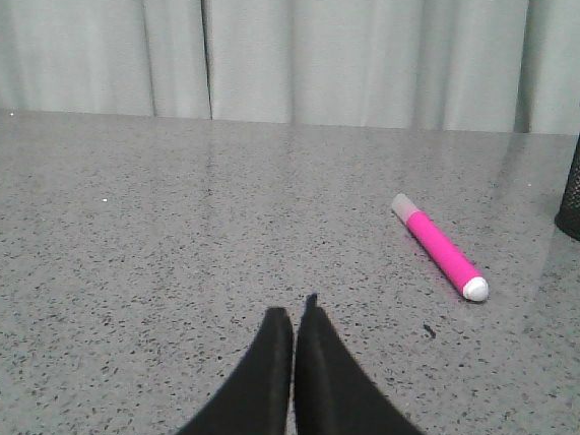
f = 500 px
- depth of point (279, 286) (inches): 11.9
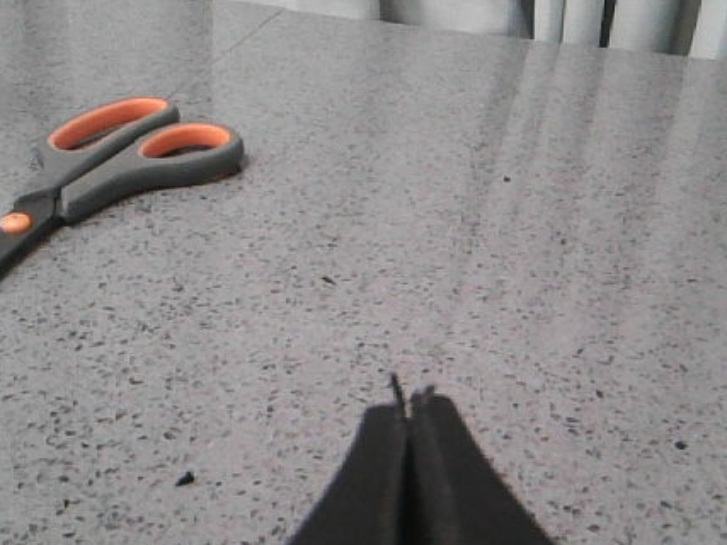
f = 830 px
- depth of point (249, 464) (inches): 8.5
